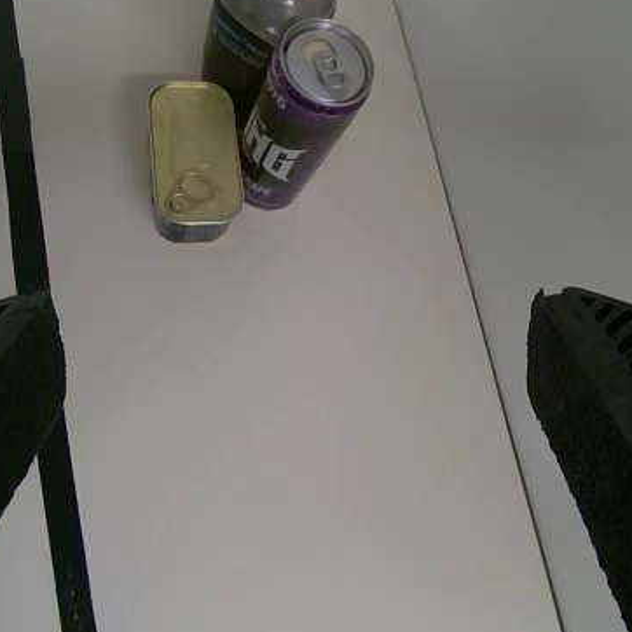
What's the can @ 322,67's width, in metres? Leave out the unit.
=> 0.052
